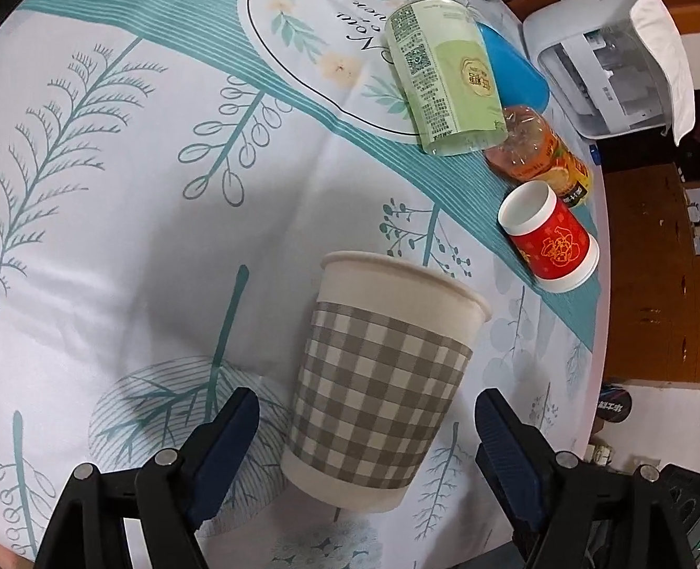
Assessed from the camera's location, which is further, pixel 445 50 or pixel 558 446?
pixel 558 446

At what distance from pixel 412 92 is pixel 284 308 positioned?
152 mm

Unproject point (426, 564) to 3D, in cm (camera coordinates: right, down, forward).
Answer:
(5.9, 22.2, 17.9)

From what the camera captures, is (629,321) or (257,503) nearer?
(257,503)

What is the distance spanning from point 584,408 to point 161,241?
0.553m

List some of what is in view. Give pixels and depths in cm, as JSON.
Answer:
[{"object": "tablecloth", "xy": [104, 268], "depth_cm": 9.9}]

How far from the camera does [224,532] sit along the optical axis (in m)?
0.110

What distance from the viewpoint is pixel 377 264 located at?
0.101 m

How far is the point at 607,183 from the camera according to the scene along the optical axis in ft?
5.137

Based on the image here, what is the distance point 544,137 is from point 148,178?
0.254m

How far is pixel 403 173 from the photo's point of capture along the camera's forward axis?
0.609ft

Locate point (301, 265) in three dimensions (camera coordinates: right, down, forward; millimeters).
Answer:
(-22, -9, 147)

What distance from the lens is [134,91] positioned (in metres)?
0.104

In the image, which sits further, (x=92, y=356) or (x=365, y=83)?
(x=365, y=83)

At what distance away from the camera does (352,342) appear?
102 mm

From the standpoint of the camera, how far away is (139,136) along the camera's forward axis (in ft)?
0.353

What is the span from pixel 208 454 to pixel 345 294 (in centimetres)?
6.6

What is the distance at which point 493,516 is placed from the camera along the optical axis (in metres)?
0.230
